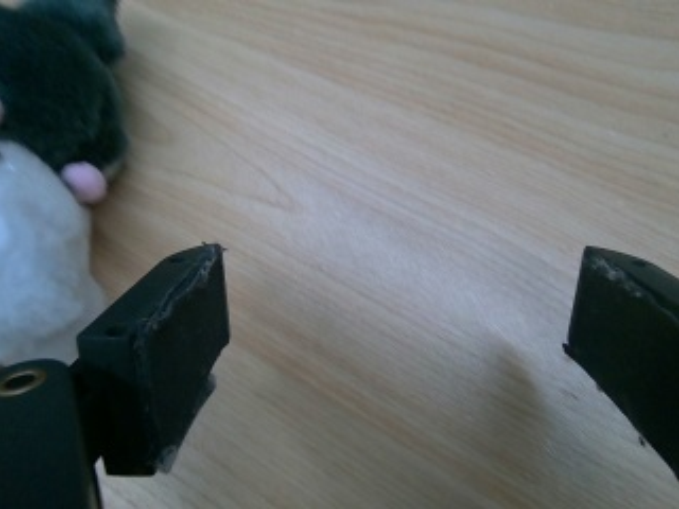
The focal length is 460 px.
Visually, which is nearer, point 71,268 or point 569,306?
point 71,268

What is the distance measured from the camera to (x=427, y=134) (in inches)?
5.76

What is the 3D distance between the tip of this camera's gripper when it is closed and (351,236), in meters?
0.026

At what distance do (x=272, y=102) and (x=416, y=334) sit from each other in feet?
0.298

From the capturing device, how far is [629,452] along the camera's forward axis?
104 mm

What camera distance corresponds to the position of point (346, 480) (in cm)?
10.6

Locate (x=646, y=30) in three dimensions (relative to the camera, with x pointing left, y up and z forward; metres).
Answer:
(-0.111, 0.081, 0.161)

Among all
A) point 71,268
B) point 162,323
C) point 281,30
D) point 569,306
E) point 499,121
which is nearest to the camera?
point 162,323

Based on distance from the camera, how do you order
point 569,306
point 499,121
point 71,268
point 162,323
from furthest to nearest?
point 499,121
point 569,306
point 71,268
point 162,323

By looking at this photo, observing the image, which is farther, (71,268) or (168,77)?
(168,77)

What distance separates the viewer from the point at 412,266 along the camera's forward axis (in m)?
0.127

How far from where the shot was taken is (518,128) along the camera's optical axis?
0.145 meters

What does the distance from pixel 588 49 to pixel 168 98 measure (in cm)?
14.7

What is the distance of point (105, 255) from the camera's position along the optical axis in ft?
0.442

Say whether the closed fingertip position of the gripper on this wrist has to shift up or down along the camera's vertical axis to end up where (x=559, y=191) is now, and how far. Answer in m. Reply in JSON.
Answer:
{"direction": "up", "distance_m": 0.025}

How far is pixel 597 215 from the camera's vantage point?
0.428ft

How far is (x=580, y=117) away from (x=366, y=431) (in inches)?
4.65

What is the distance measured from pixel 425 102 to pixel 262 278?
79 mm

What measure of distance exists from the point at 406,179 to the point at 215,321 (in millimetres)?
75

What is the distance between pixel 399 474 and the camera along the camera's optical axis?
0.346 feet

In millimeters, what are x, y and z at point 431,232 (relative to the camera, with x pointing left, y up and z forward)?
(-27, 6, 131)

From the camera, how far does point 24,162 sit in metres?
0.102

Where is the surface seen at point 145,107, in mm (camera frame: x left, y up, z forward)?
(65, 50, 158)

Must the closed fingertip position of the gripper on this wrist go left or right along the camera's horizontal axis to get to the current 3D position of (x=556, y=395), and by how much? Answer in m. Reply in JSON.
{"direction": "right", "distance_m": 0.039}

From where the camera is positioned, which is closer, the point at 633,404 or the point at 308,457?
the point at 633,404

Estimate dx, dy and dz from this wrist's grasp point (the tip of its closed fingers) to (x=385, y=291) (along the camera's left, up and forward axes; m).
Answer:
(0.001, -0.004, 0.013)

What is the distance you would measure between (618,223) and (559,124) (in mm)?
38
